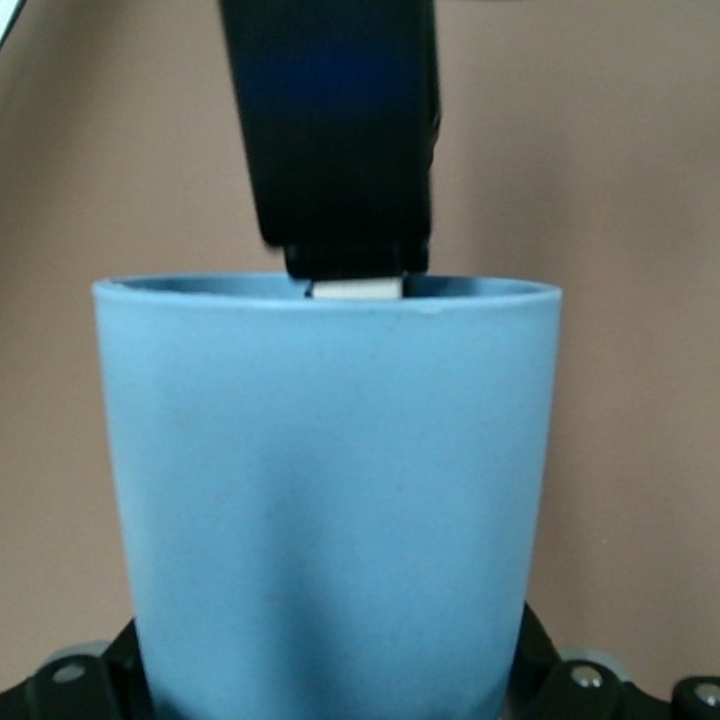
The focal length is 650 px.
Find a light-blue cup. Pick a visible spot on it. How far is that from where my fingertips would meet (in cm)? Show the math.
Where the fingertips would meet: pixel (344, 598), depth ≈ 16.4 cm
Light-blue cup: pixel (330, 462), depth ≈ 8.1 cm
Ahead = object depth − fingertip depth = 8.1 − 16.4 = -8.3 cm
Right of the fingertips ≈ 0.4 cm
Down from the fingertips ≈ -4.9 cm
Straight-line distance = √(ahead² + right² + down²) = √((-8.3)² + 0.4² + (-4.9)²) = 9.6 cm
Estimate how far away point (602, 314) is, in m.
0.58
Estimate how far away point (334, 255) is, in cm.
13.3
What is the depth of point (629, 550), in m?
0.48
